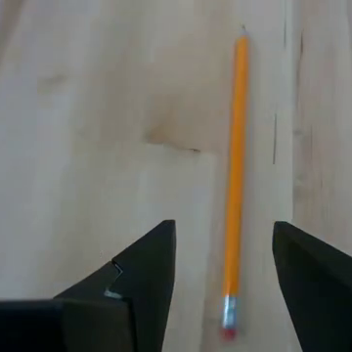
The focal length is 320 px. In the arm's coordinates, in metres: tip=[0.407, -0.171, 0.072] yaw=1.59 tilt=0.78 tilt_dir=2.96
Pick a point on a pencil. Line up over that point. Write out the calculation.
Pencil: at (237, 167)
Going straight down, the gripper lands at: (191, 264)
Gap right in the image ≈ 0.026 m
Gap up in the image ≈ 0.056 m
Image right, in the arm's axes = (cos(yaw), sin(yaw)) = (cos(1.59), sin(1.59)) = (-0.019, 1.000)
Image up, in the arm's axes = (-sin(yaw), cos(yaw)) = (-1.000, -0.019)
Move = gap right × image right + gap up × image up = 0.026 × (-0.019, 1.000) + 0.056 × (-1.000, -0.019) = (-0.056, 0.025) m
Goal = tip + move = (0.407, -0.171) + (-0.056, 0.025) = (0.351, -0.146) m
Length of the move = √((-0.056)² + 0.025²) = 0.061 m
Lined up to begin with (within 0.02 m)? 0.061 ≥ 0.02, so no
